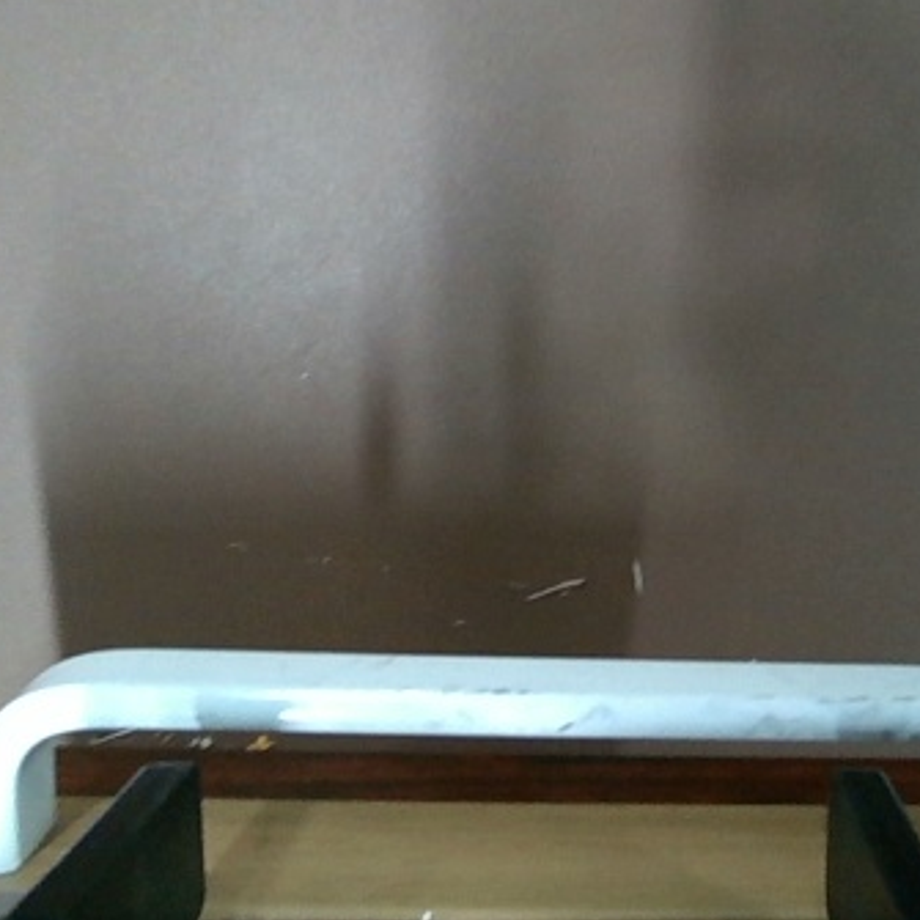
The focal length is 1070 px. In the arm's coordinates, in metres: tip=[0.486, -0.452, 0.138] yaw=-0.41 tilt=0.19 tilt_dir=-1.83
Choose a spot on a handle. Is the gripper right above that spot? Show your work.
Handle: at (523, 698)
Going straight down, the gripper lands at: (533, 470)
Error right in the picture ≈ 0.001 m
Error up in the picture ≈ 0.017 m, after correcting for the viewing angle (in raw pixels, the point is below the landing spot)
Picture right, in the arm's axes = (cos(yaw), sin(yaw)) = (cos(-0.41), sin(-0.41)) = (0.917, -0.399)
Picture up, in the arm's axes = (-sin(yaw), cos(yaw)) = (0.399, 0.917)
Move = error right × picture right + error up × picture up = 0.001 × (0.917, -0.399) + 0.017 × (0.399, 0.917) = (0.008, 0.015) m
New position = tip + move = (0.486, -0.452) + (0.008, 0.015) = (0.494, -0.437) m
Distance to move = √(0.008² + 0.015²) = 0.017 m
Lined up (within 0.02 m)? 0.017 < 0.02, so yes
